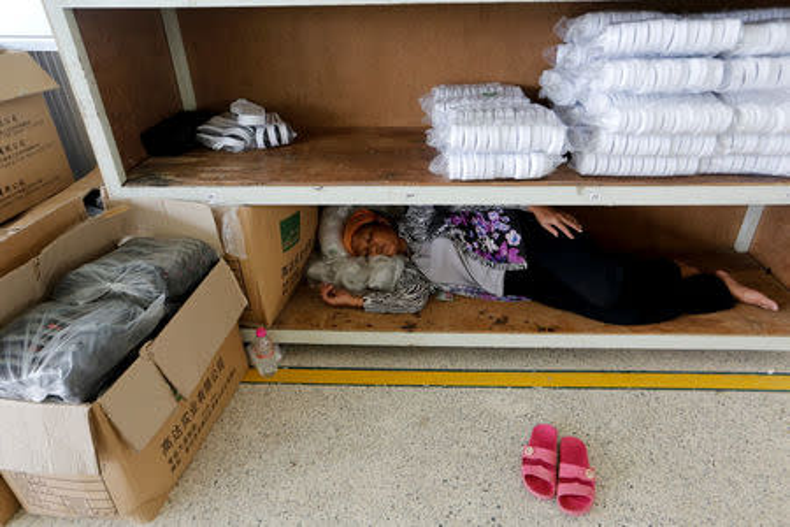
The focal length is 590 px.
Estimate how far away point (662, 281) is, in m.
1.987
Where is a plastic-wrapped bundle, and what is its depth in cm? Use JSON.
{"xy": [653, 41], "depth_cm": 151.2}
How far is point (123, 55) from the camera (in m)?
1.773
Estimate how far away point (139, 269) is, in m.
1.545
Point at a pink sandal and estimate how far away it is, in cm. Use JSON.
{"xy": [574, 478], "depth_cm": 155.8}
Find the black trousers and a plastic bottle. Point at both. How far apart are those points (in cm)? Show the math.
Black trousers: pixel (610, 281), depth ~ 187.7 cm
Plastic bottle: pixel (264, 353), depth ~ 195.4 cm
Gap across the image ~ 114.4 cm
Depth gap = 195.4 - 187.7 = 7.7 cm
Total distance = sqrt(gap across the image**2 + depth gap**2) = sqrt(114.4**2 + 7.7**2) = 114.7 cm
